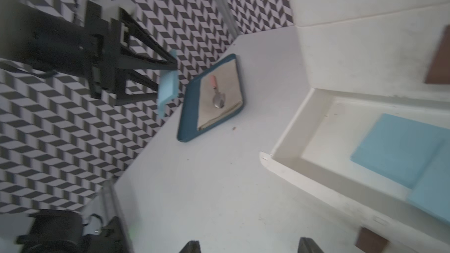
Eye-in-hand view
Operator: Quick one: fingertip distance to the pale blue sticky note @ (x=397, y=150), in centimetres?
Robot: 21.5
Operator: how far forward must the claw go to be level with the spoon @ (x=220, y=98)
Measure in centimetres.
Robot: 40.0
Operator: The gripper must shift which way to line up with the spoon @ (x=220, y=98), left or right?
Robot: left
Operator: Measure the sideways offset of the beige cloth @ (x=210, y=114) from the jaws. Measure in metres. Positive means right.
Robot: -0.075
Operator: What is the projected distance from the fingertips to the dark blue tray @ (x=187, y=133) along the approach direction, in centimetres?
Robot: 36.9
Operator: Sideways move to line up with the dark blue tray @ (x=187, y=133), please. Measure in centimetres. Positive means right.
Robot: -14.4
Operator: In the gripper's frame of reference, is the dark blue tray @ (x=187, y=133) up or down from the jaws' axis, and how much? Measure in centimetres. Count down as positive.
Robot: 7.7
